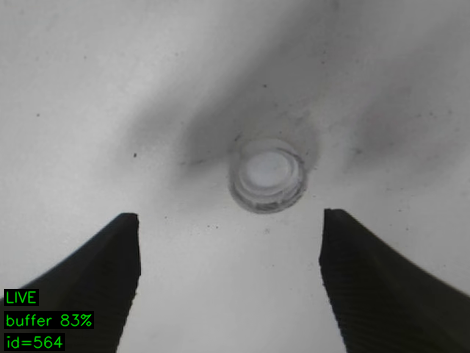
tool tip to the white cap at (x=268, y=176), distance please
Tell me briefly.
About 3.4 cm.

